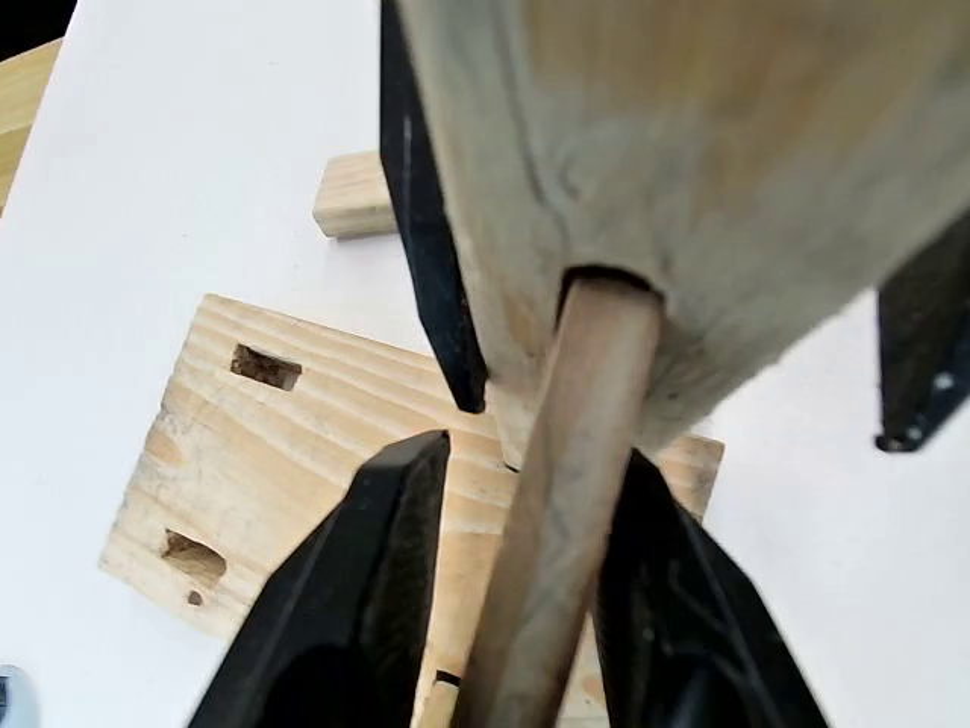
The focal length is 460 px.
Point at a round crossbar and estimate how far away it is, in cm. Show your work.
Position in the image: (584, 366)
Endpoints: (512, 498), (610, 524)
Apparent span = √((610 - 512)² + (524 - 498)²) = 101 px
Real span ≈ 1.2 cm
Depth = focal length · real span / apparent span = 460 · 1.2 / 101 = 5.5 cm
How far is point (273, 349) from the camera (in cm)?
18.0
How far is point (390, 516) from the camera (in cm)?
6.6
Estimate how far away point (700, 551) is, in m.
0.064
